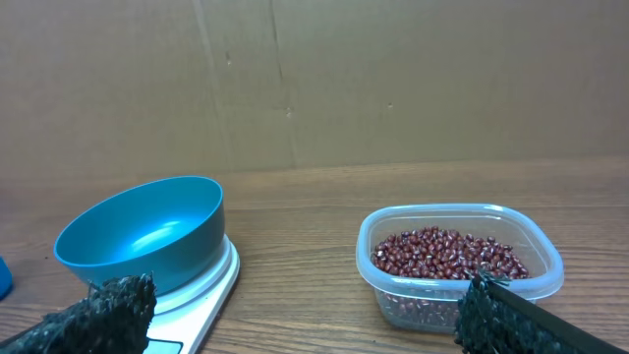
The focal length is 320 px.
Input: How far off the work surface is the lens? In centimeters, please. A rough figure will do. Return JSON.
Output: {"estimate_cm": 26}
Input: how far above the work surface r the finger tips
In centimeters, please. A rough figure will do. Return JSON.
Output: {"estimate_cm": 19}
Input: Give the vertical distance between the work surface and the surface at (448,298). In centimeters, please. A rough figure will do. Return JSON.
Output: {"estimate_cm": 6}
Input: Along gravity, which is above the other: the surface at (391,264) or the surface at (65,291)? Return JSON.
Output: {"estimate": "surface at (391,264)"}
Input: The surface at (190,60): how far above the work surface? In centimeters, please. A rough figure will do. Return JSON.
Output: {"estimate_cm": 23}
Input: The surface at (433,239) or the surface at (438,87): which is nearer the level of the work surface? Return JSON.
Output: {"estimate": "surface at (433,239)"}
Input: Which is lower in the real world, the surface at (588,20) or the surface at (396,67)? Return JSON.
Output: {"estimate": "surface at (396,67)"}
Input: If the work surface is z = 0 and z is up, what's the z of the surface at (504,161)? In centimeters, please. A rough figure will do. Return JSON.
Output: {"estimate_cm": 0}
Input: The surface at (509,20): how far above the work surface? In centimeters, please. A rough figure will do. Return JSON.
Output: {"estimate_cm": 23}
